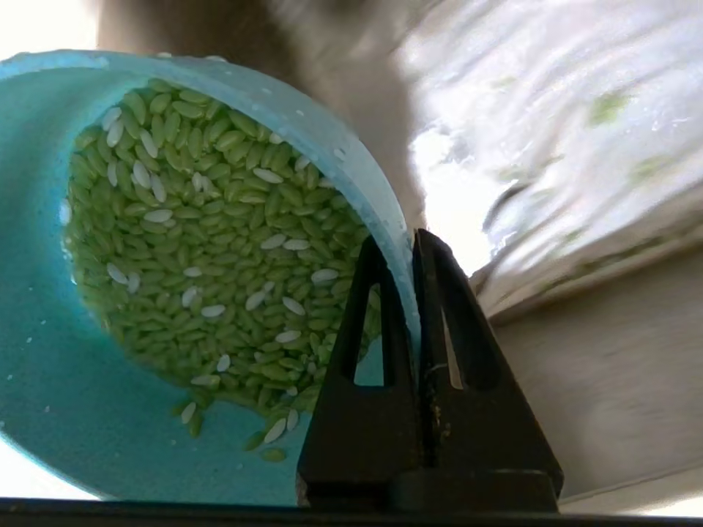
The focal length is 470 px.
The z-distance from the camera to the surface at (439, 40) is 34 cm.
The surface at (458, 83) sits 34 cm from the camera.
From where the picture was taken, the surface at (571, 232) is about 35 cm away.
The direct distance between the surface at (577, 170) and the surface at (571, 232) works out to 4 cm.
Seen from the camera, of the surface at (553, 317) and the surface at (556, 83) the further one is the surface at (553, 317).
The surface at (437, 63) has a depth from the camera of 34 cm.
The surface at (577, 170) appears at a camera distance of 34 cm.
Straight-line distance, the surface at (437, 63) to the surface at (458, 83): 2 cm.
